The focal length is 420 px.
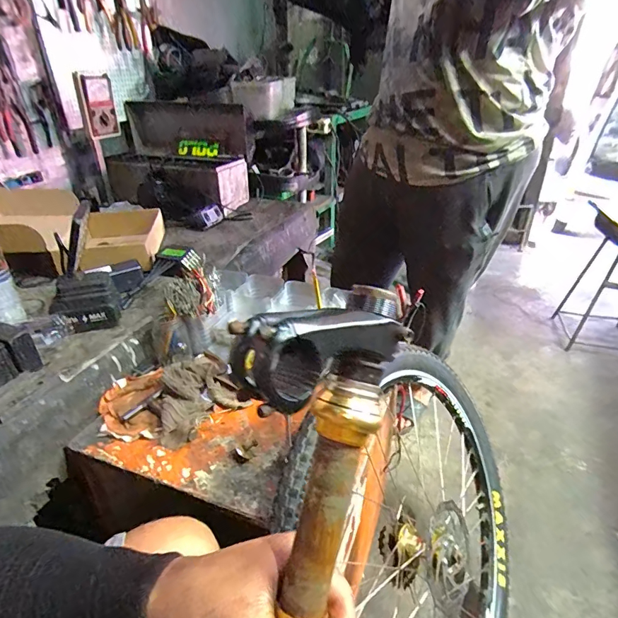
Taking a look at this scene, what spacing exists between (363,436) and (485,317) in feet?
5.741

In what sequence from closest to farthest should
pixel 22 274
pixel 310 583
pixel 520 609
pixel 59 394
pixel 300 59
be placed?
pixel 310 583, pixel 59 394, pixel 520 609, pixel 22 274, pixel 300 59

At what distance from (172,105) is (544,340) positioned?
1664 millimetres

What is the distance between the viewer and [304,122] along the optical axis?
1.505m

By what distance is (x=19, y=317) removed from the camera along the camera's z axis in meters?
0.765

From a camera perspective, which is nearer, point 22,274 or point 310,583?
point 310,583

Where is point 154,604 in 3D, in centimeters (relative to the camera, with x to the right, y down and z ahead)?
(-9.6, 18.3, 26.0)

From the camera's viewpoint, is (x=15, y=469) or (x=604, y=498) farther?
(x=604, y=498)

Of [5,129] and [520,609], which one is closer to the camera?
[520,609]

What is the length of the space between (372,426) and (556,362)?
5.037 feet

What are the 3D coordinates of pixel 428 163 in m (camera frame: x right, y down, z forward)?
(0.234, -0.284, 0.822)

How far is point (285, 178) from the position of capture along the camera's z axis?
152.2 cm

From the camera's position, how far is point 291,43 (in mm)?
2338

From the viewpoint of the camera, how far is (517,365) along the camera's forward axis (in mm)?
1590

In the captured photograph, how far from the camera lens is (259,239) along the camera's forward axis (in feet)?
3.909

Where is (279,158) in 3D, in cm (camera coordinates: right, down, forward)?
(-12.0, -61.9, 172.5)

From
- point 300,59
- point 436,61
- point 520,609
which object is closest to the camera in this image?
point 436,61

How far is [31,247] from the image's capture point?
93.5 centimetres

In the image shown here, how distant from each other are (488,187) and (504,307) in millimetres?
1230

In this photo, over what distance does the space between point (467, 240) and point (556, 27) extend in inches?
15.27

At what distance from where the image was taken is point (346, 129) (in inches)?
79.72

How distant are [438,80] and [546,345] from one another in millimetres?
1217

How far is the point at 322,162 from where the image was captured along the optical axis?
2.033 m
